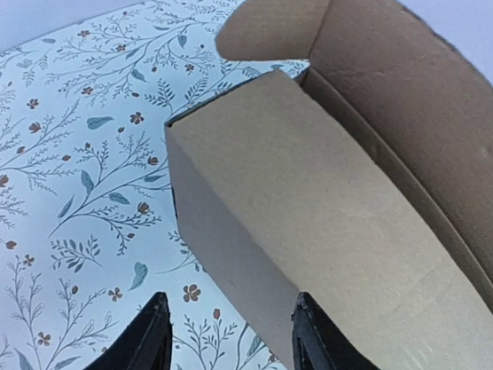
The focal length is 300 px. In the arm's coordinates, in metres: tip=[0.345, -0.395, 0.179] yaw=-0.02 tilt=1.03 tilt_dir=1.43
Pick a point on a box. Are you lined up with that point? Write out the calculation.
Box: pixel (355, 185)
Where the gripper would land if it went straight down: (194, 320)
Error right in the picture ≈ 0.046 m
Error up in the picture ≈ 0.043 m
Picture right, in the arm's axes = (cos(yaw), sin(yaw)) = (cos(-0.02), sin(-0.02)) = (1.000, -0.020)
Picture up, in the arm's axes = (-sin(yaw), cos(yaw)) = (0.020, 1.000)
Move = error right * picture right + error up * picture up = 0.046 * (1.000, -0.020) + 0.043 * (0.020, 1.000) = (0.047, 0.042) m
Target = tip + move = (0.345, -0.395) + (0.047, 0.042) = (0.392, -0.353) m
Distance to move = sqrt(0.047^2 + 0.042^2) = 0.063 m
Lined up (within 0.02 m)? 0.063 >= 0.02, so no
